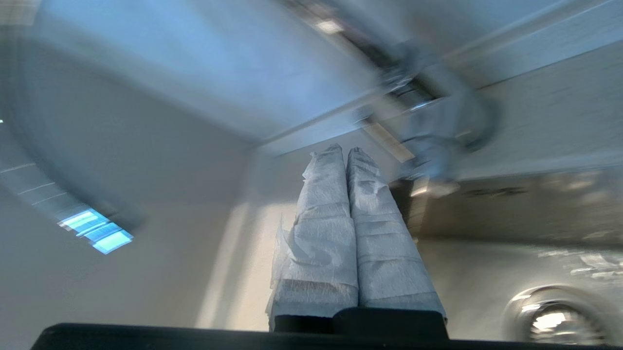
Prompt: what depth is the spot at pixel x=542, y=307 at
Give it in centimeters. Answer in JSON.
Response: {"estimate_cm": 40.1}

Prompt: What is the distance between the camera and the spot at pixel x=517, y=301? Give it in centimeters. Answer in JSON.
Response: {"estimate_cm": 42.5}

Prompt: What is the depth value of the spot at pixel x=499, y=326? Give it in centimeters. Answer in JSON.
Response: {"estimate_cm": 43.1}

